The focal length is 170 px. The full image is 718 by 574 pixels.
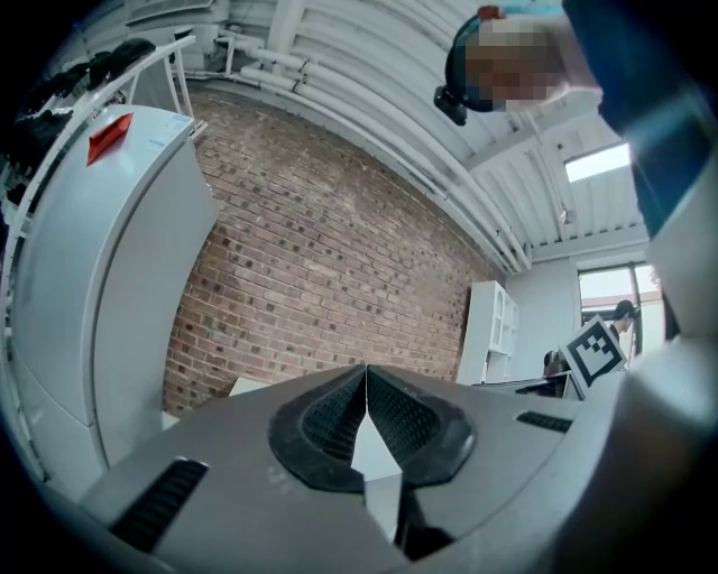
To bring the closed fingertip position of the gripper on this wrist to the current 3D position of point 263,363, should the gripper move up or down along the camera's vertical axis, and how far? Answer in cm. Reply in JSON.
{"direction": "down", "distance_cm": 35.5}

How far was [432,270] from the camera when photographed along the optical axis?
1386 millimetres

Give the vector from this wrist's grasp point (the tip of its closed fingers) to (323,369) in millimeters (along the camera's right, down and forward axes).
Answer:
(-225, 432, 780)

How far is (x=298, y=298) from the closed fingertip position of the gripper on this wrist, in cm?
83.7

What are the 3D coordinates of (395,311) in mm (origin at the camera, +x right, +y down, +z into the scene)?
(235, 188, 1159)

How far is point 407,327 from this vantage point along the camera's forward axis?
47.22 inches

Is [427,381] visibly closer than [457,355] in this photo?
Yes

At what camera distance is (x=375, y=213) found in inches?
45.79

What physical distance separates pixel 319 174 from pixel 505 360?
2543 mm

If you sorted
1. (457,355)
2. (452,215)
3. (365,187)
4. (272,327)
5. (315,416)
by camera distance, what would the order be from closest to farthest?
(315,416), (272,327), (365,187), (457,355), (452,215)

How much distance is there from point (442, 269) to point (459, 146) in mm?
1178

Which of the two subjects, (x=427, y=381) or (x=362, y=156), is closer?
(x=427, y=381)

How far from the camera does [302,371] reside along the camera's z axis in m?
0.835

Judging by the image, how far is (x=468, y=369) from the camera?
1.321 m

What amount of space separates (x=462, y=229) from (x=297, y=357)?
204.4 centimetres

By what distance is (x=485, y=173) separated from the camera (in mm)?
1271

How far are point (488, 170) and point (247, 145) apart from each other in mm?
1905

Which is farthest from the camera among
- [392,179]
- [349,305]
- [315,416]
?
[392,179]

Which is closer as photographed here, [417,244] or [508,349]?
[417,244]

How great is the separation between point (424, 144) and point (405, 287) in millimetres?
1168

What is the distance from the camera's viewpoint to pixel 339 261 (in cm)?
100.1

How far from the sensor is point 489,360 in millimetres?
1632

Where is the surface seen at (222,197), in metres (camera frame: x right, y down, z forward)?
(-0.760, -0.474, 0.710)

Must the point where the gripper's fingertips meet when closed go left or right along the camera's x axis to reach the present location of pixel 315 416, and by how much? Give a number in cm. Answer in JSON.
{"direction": "left", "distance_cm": 2.8}

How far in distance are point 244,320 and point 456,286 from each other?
1722 mm

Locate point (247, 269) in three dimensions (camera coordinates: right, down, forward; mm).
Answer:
(-580, -74, 761)

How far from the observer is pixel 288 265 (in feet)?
2.832
